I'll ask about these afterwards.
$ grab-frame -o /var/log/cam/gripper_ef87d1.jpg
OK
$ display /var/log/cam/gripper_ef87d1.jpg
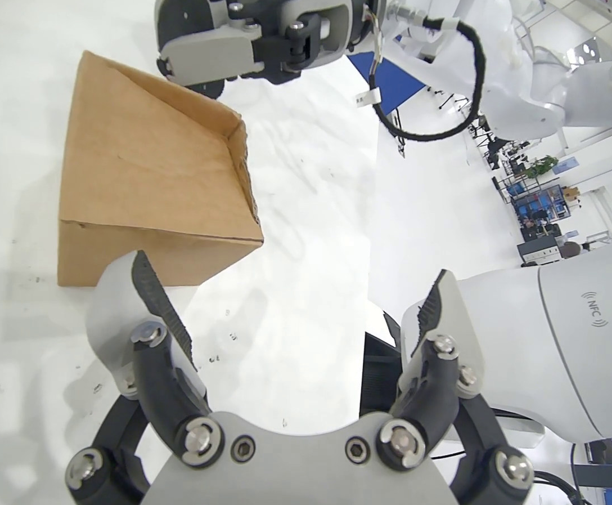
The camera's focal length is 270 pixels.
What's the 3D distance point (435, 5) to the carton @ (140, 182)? 26.6 centimetres
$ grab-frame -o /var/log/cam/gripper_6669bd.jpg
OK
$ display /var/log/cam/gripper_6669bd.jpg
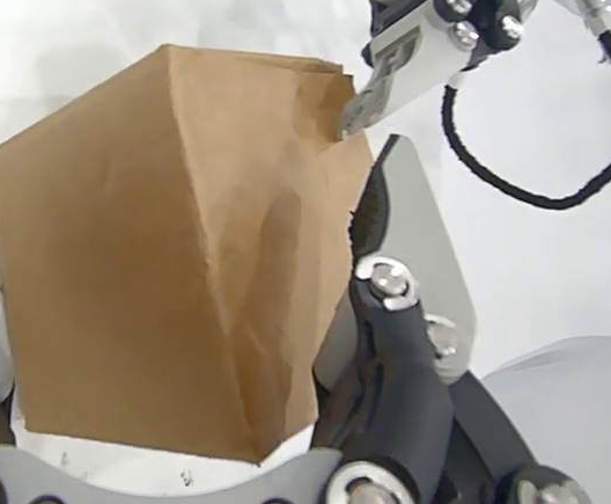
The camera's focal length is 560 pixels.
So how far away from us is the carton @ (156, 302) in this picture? 11.1 centimetres
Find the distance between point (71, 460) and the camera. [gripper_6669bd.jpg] 16.3 centimetres
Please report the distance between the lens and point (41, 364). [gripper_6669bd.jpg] 13.4 centimetres
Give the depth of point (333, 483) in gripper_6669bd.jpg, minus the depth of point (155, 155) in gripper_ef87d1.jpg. -5.2 centimetres
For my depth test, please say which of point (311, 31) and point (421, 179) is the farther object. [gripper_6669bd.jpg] Point (311, 31)
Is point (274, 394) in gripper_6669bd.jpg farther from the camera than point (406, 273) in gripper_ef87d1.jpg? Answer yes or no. No
